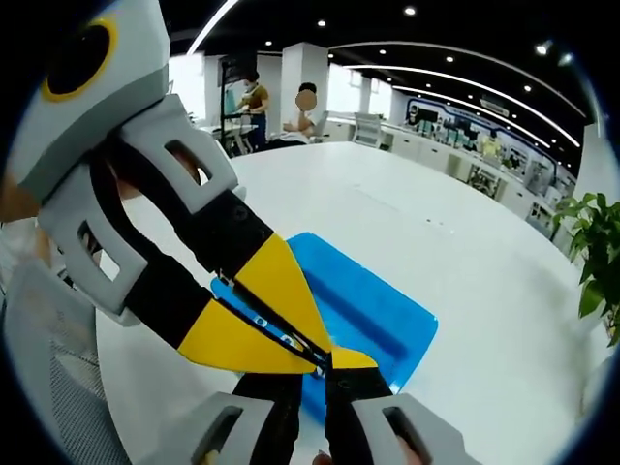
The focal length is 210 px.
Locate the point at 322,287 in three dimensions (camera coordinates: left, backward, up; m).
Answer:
(-0.010, -0.225, -0.045)

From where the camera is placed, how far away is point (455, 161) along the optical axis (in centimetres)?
204.9

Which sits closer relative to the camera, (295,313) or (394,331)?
(295,313)

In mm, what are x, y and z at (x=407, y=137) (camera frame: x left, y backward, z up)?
(-1151, -2051, 1334)

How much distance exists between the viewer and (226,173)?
2.47 inches

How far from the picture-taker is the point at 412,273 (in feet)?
0.852

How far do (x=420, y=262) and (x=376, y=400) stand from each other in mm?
270

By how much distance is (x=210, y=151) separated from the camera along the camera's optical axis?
6.1cm

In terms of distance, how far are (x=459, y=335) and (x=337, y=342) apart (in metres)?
0.151

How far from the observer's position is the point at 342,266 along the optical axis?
202 millimetres

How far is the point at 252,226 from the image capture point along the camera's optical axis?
63 mm

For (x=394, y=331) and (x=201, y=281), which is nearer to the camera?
(x=394, y=331)

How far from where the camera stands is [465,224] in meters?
0.390

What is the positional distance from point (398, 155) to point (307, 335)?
8.793 ft

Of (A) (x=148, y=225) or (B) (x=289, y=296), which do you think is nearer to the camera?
(B) (x=289, y=296)

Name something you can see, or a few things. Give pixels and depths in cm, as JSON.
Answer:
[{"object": "container", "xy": [383, 313], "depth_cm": 17.8}]

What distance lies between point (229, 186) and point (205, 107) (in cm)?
443.5

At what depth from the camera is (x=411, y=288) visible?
0.787 feet
